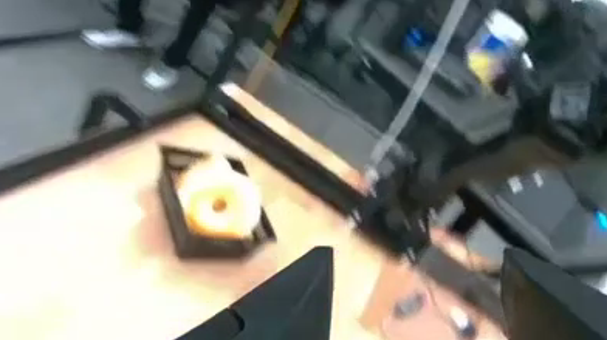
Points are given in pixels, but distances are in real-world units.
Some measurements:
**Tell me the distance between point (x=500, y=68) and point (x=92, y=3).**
2.62 m

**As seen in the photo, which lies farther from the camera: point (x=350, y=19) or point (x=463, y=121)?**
Point (x=350, y=19)

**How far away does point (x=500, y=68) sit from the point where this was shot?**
1.42 m

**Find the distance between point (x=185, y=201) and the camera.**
0.58 m

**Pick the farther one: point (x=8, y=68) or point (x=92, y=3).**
Point (x=92, y=3)

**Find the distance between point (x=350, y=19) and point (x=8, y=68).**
2.24 m

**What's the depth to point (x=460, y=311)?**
0.77 m

